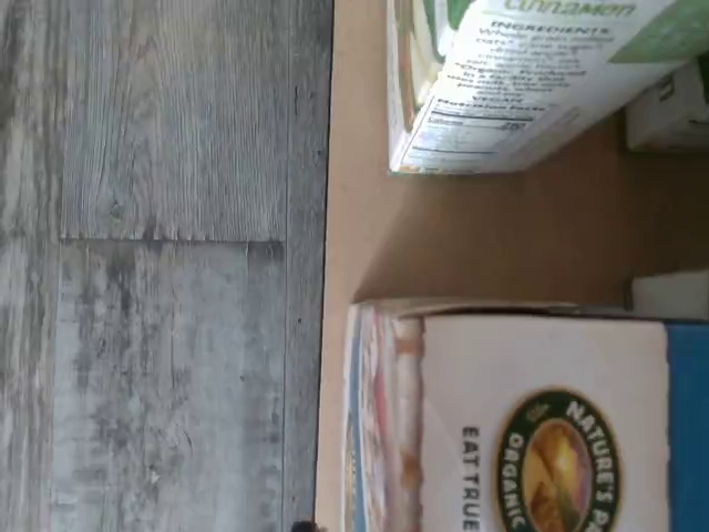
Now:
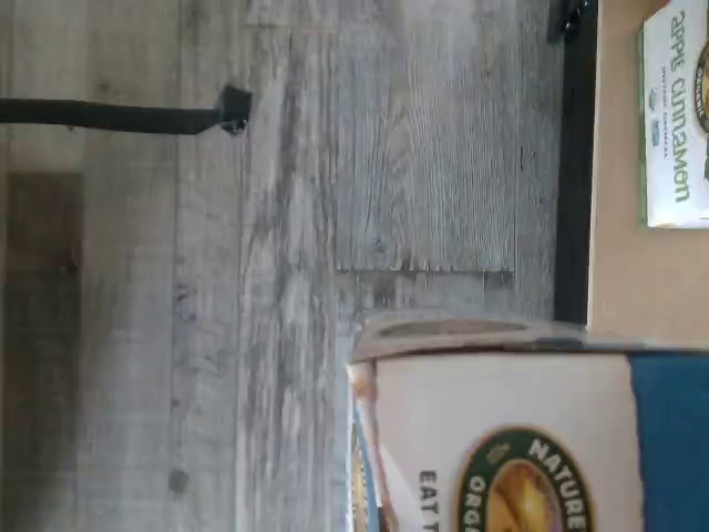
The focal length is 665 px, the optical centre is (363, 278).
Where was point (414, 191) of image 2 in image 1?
[161, 140]
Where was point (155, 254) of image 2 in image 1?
out of view
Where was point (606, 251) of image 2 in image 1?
[344, 204]
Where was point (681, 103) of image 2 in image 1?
out of view
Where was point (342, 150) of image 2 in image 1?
[72, 89]
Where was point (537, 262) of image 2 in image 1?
[315, 229]
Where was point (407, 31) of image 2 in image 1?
out of view
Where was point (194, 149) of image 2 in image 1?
out of view
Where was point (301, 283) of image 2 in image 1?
[17, 254]
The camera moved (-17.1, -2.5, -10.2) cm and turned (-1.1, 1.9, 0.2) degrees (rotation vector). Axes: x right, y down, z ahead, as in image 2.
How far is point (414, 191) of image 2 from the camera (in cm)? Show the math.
In image 1: (161, 140)
Lens distortion: small
Without the rotation = (161, 140) rotated by (1.1, -1.9, -0.2) degrees = (135, 126)
Shift in x = 135 - 414 = -279 px
Pixels from centre = 135 - 363 = -228 px
Depth = (focal length * move right - pixels from centre * move ahead) / shift = (665 * (-17.1) - (-228) * (-10.2)) / (-279) = (-11371.5 - 2325.6) / (-279) = -13697.1 / (-279) = 49.1 cm
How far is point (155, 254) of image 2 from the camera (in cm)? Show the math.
In image 1: out of view, so can't triangulate
Estimated depth ~ 48.8 cm
